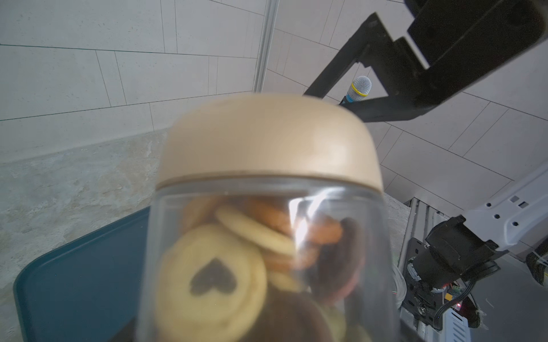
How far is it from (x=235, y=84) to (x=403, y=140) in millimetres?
624

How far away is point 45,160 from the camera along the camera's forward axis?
40.1 centimetres

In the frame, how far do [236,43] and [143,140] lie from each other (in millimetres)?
444

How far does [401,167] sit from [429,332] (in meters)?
0.446

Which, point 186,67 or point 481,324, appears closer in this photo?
point 481,324

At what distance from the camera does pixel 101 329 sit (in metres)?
0.234

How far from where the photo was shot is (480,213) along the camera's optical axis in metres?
0.312

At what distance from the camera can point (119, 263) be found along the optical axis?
0.957 feet

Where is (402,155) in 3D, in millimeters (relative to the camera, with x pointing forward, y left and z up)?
(616, -441, 71)

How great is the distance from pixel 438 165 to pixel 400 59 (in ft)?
2.029

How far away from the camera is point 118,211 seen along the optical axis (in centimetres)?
35.8

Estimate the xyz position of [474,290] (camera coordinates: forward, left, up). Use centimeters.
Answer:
(40.9, -44.8, -22.3)

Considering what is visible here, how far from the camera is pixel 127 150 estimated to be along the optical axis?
1.581ft

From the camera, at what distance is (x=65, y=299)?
247 mm

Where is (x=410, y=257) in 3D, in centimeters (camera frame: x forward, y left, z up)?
(42.9, -32.6, -16.5)

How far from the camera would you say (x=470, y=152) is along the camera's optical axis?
1.703ft

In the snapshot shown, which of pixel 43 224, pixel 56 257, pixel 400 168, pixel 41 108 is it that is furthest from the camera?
pixel 400 168

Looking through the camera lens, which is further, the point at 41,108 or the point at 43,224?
the point at 41,108

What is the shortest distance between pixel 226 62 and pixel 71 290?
2.254 feet

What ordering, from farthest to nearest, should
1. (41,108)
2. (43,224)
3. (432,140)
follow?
(432,140)
(41,108)
(43,224)

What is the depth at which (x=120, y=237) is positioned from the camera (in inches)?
12.63

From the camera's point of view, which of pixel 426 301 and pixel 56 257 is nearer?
pixel 56 257

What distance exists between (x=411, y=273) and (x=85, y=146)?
0.779m
